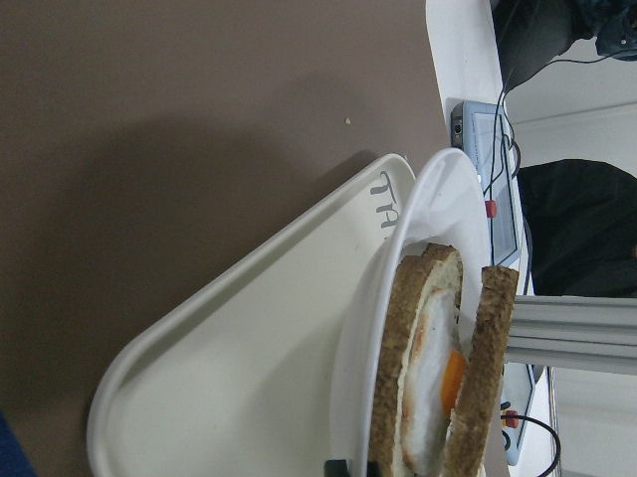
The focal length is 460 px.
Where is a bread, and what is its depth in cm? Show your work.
Pixel: (481, 382)
Opposite edges: (466, 370), (499, 377)
Span in the image = √((499 − 466)² + (377 − 370)²) = 34 px
Physical span ≈ 1.5 cm
Depth = focal length × physical span ÷ span in the image = 460 × 1.5 ÷ 34 = 20.3 cm
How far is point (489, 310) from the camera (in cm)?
21.4
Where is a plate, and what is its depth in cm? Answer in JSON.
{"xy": [443, 211], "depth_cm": 26.9}
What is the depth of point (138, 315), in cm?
16.9
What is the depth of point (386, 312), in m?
0.193
